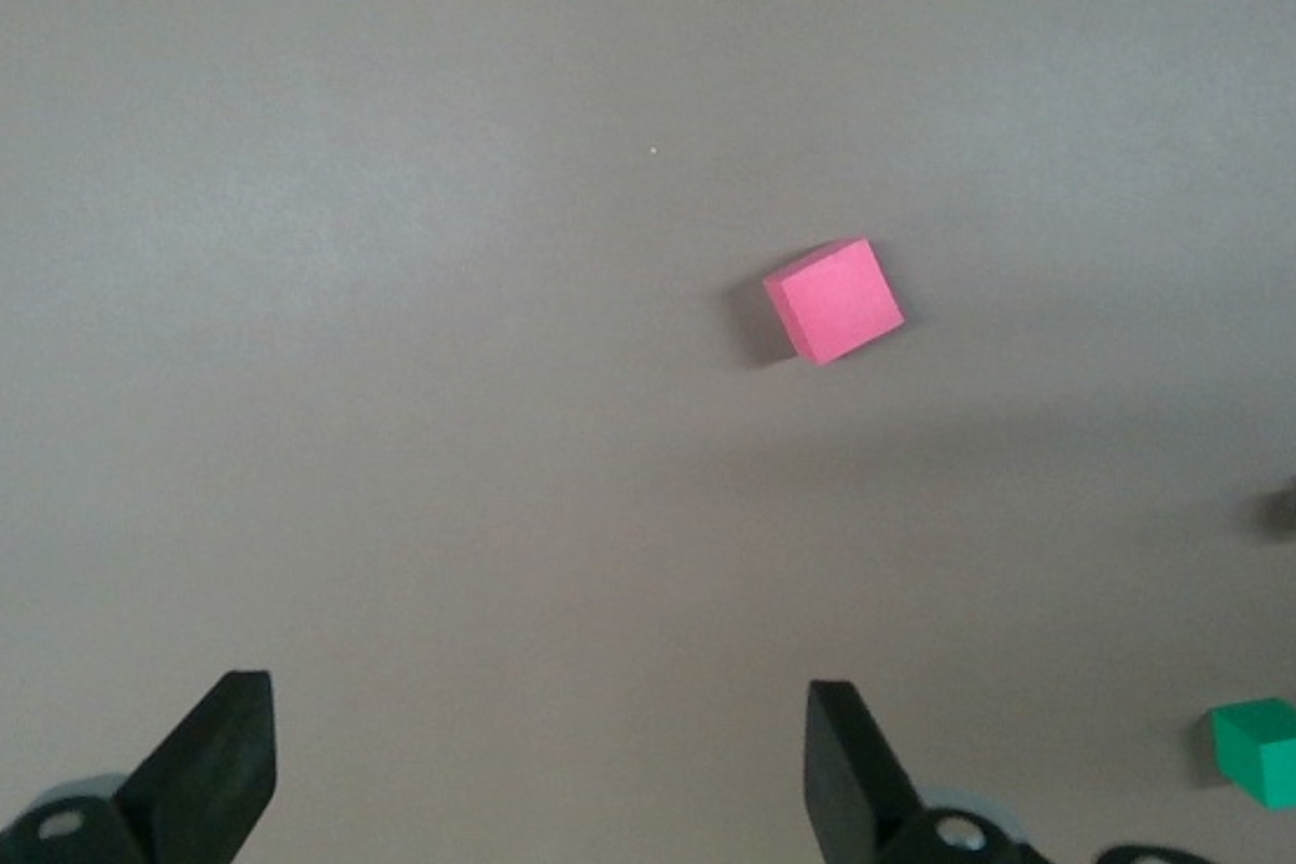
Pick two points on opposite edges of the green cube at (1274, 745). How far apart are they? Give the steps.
Actual size ≈ 7.3 cm
Edge pixels: (1267, 698), (1284, 807)
Size in the image = √((1284 − 1267)² + (807 − 698)²) = 110 px
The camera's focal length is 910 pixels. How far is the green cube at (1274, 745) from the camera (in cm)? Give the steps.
Depth = focal length × actual size / size in the image = 910 × 7.3 / 110 = 60.4 cm
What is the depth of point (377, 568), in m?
0.651
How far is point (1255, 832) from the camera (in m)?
0.676
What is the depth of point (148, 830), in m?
0.114
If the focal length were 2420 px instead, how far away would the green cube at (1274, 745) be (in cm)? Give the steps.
Depth = focal length × actual size / size in the image = 2420 × 7.3 / 110 = 160.6 cm
